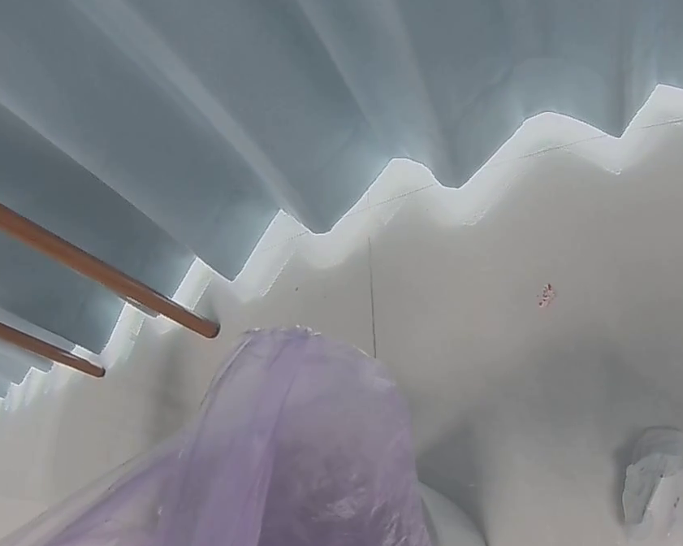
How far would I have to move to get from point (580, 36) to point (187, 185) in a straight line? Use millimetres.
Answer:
523
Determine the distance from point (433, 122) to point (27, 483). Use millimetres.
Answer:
1138
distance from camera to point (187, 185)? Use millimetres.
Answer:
598
